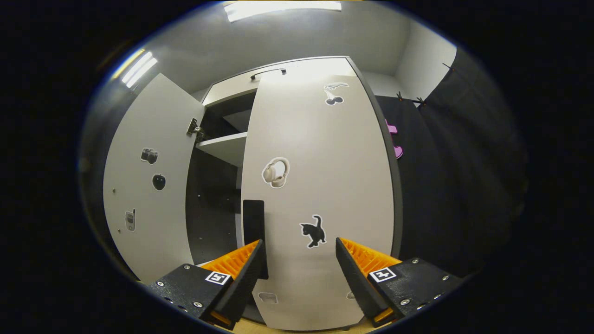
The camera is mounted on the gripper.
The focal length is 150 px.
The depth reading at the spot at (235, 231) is 21.4 inches.
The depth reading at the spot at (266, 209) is 9.1 inches.
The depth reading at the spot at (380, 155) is 8.6 inches.
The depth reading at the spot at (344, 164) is 9.0 inches.
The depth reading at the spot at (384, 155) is 8.6 inches.
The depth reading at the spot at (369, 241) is 7.3 inches.
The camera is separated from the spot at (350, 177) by 8.7 inches.
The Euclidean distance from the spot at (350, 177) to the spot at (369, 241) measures 4.8 inches.
